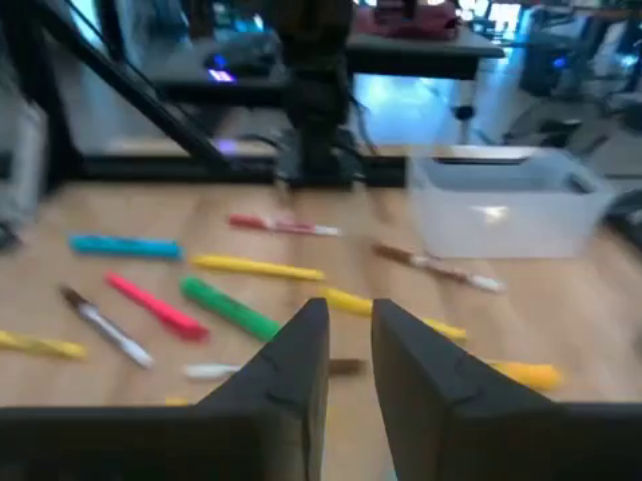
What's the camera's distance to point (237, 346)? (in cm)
Maybe 36 centimeters.
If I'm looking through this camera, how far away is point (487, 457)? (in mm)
About 51 millimeters.
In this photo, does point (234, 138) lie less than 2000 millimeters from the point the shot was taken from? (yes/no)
Yes
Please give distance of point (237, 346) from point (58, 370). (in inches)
I'd say 5 inches.
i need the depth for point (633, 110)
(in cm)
Maybe 355 centimeters.
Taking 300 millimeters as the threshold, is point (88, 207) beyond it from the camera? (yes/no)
Yes
